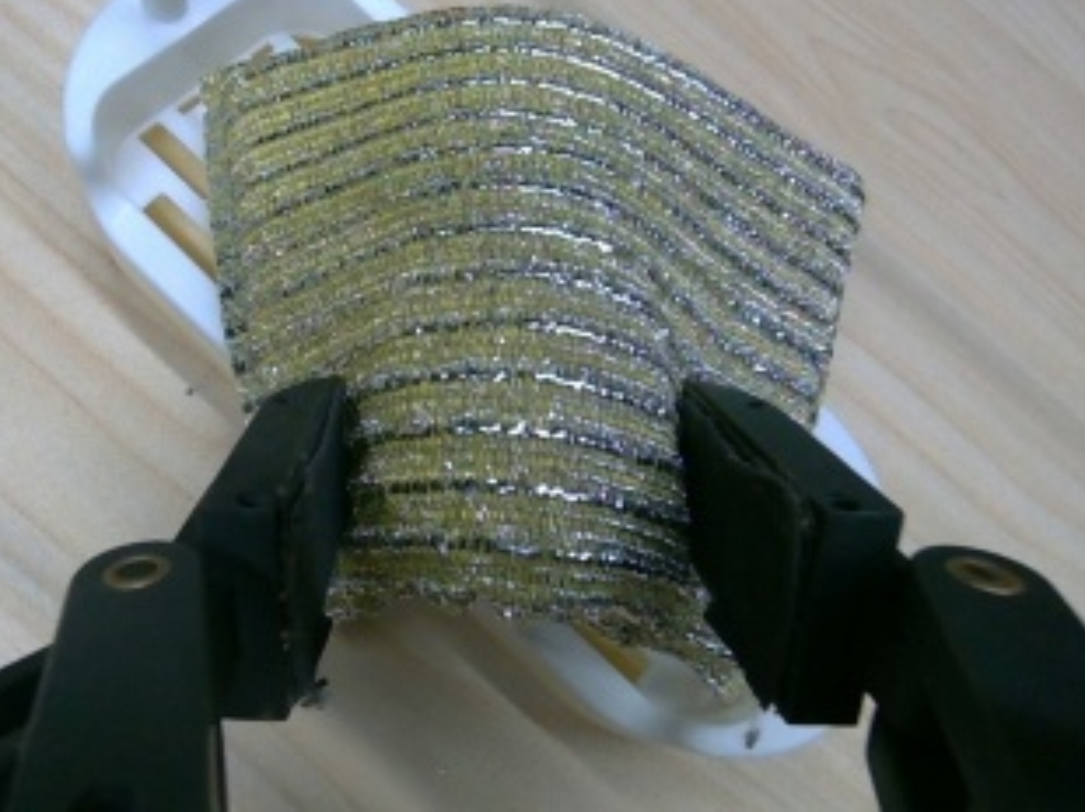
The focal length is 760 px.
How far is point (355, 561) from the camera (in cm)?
9.0
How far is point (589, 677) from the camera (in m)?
0.12
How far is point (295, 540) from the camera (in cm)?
7.2
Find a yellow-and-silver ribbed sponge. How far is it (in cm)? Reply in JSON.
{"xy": [530, 232], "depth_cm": 9.3}
